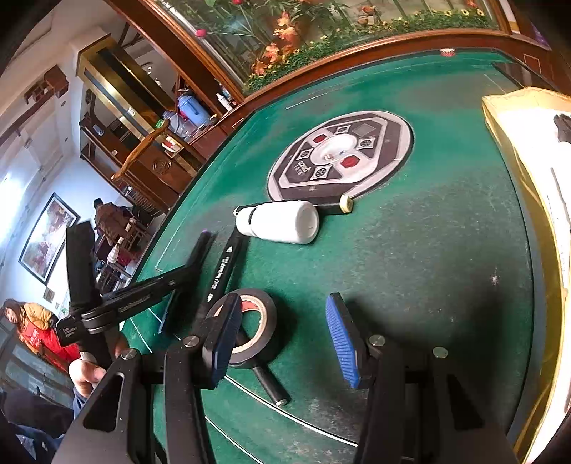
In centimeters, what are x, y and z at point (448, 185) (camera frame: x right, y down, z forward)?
(13.0, -4.3, 13.3)

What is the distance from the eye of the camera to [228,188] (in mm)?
360

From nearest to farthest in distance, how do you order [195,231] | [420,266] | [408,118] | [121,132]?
1. [420,266]
2. [408,118]
3. [195,231]
4. [121,132]

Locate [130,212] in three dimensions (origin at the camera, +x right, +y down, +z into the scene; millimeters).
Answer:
(-2671, -472, 3116)

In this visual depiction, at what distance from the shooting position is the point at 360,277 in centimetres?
14.0

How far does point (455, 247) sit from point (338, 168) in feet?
0.486

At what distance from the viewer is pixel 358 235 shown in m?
0.161

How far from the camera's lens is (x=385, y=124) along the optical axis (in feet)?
0.723

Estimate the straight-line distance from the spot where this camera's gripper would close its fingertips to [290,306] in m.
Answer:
0.032

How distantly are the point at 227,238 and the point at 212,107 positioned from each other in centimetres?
161.5

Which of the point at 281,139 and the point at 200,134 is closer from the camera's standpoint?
the point at 281,139

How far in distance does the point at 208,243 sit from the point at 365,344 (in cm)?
25.3

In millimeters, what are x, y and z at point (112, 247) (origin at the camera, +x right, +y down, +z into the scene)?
(-2630, 120, 2601)

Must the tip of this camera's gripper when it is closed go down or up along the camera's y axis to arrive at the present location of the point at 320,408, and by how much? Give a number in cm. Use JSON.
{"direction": "down", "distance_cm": 6.3}

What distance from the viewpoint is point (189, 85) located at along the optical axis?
126.3 centimetres

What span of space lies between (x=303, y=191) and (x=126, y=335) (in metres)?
0.389

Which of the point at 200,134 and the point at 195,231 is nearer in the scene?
the point at 195,231

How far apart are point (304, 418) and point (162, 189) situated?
10.788ft

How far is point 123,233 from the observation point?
2518mm

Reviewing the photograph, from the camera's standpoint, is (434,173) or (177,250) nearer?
(434,173)

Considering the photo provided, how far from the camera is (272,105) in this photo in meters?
0.592

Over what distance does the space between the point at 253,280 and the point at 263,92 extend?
4.532ft

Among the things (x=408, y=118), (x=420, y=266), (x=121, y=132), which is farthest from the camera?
(x=121, y=132)

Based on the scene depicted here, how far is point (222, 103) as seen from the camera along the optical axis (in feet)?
4.436

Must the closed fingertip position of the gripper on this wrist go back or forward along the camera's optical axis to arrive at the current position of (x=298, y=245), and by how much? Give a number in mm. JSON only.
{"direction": "forward", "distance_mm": 61}

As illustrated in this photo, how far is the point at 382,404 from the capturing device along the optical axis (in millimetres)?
44

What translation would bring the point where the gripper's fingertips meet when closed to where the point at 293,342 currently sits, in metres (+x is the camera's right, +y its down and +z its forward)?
(0.005, 0.034, 0.009)
